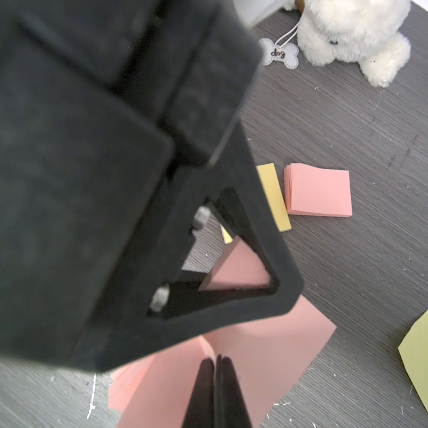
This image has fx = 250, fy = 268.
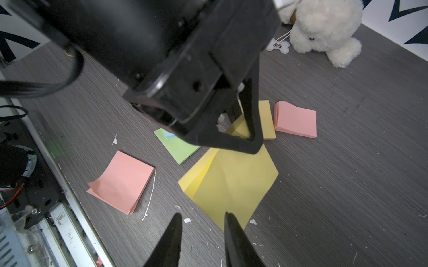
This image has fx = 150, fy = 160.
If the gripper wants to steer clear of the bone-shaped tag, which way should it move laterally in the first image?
Left

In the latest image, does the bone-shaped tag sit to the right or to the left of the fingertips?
Right

